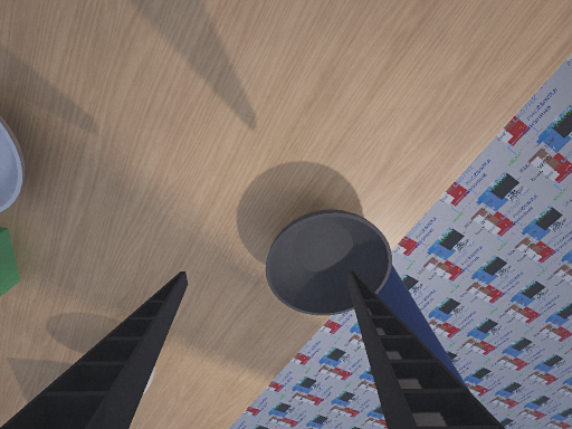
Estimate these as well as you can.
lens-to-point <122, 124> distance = 21.2 cm
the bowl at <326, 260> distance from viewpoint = 27.0 cm
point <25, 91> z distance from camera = 20.0 cm
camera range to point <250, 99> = 20.7 cm
